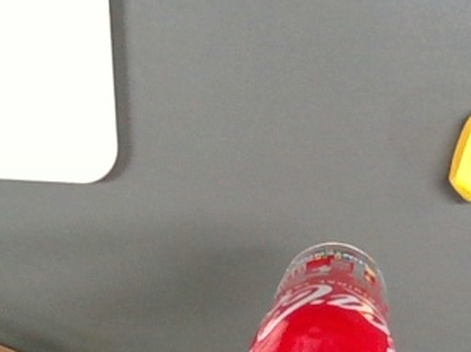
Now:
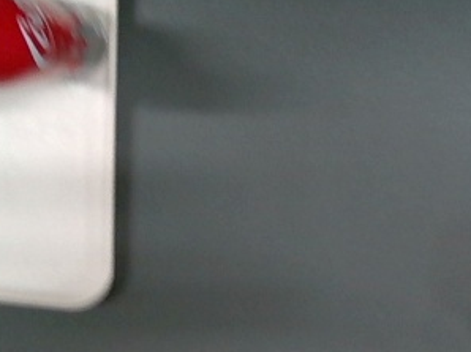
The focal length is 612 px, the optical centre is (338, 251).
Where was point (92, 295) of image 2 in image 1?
[103, 173]
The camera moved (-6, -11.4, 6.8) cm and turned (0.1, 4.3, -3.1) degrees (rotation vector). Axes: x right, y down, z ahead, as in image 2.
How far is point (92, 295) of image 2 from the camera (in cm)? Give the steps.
Same point in image 1: (103, 173)
Lens distortion: small
Corrected for the turn = (103, 173) rotated by (-0.1, -4.3, 3.1) degrees = (53, 157)
Disparity in y = 157 - 295 = -138 px
Pixels from centre = 157 - 251 = -94 px
Depth = (focal length * move down - pixels from centre * move ahead) / disparity = (612 * (-11.4) - (-94) * 6.8) / (-138) = (-6976.8 - (-639.2)) / (-138) = -6337.6 / (-138) = 45.9 cm
